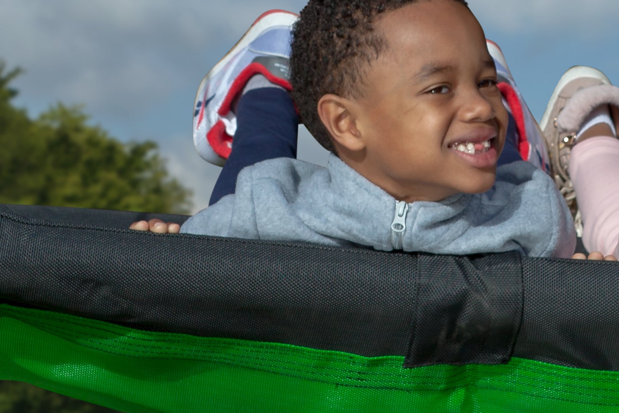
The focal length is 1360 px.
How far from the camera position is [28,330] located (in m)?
2.65

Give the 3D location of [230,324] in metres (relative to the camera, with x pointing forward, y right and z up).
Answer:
(2.52, -0.14, -0.22)

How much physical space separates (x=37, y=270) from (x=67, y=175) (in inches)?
1131

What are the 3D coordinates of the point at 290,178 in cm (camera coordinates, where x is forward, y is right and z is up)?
(274, -4, 6)

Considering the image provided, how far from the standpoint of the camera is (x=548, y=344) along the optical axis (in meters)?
2.51

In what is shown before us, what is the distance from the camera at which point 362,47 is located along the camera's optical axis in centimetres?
245

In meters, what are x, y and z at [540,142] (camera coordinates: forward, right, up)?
(3.56, 0.61, 0.17)

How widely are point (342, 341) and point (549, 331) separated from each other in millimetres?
383

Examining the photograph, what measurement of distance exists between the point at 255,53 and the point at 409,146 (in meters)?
1.05

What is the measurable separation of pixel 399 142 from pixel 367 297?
28 cm

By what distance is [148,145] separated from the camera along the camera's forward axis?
31.8 meters

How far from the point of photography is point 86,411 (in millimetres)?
32773

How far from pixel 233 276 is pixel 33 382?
75cm

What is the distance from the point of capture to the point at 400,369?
2.58 meters

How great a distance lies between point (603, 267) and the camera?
244cm

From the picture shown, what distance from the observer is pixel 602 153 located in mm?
3400

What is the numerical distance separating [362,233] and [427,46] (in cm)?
40

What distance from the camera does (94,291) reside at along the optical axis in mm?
2480
